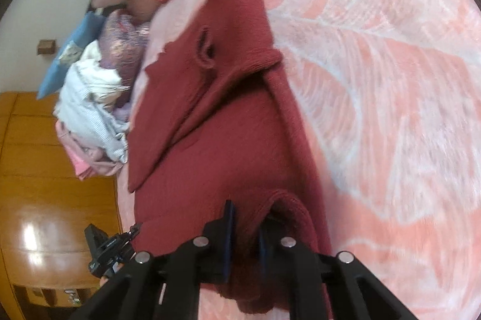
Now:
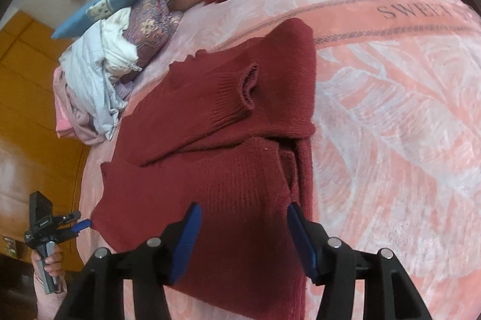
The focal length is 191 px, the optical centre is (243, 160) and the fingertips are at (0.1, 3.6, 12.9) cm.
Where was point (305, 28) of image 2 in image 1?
out of view
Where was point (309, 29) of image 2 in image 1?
out of view
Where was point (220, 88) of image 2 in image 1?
[186, 64]
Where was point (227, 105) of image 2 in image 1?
[194, 76]
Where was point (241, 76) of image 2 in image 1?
[194, 43]
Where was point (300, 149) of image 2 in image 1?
[269, 81]
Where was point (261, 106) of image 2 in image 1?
[222, 60]
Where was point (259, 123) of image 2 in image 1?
[224, 76]
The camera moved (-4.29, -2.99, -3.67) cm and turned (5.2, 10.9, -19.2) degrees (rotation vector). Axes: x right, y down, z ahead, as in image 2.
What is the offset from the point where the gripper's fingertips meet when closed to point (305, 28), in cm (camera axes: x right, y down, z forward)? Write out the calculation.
In image 1: out of view, so can't triangulate
Depth ≈ 18.3 cm
Right of the camera ≈ 7.5 cm
Down from the camera ≈ -16.2 cm
From the fingertips = (right, down, depth) - fingertips = (7.5, -16.2, 18.3) - (0.1, 3.6, 12.9) = (7.4, -19.8, 5.4) cm
Would the fingertips close on that exact spot? no
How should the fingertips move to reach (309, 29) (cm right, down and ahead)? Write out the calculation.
In image 1: out of view, so can't triangulate
Depth ≈ 18.8 cm
Right of the camera ≈ 8.2 cm
Down from the camera ≈ -16.6 cm
From the fingertips = (right, down, depth) - fingertips = (8.2, -16.6, 18.8) - (0.1, 3.6, 12.9) = (8.1, -20.2, 5.9) cm
Would the fingertips close on that exact spot? no
